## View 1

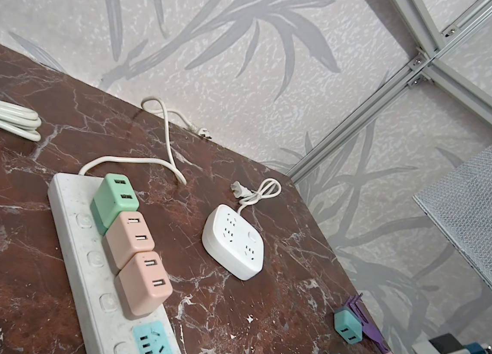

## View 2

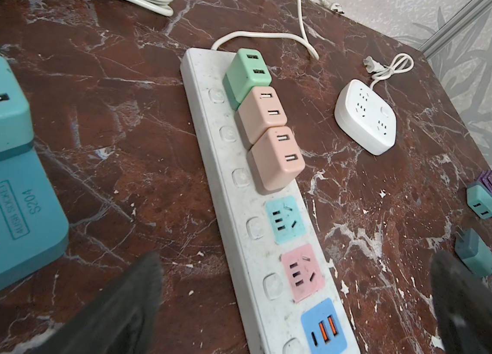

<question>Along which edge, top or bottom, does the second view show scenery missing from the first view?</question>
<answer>bottom</answer>
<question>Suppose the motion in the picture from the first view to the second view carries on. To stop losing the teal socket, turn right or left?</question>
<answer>right</answer>
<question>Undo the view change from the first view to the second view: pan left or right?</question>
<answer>right</answer>
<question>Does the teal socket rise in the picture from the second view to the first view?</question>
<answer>no</answer>
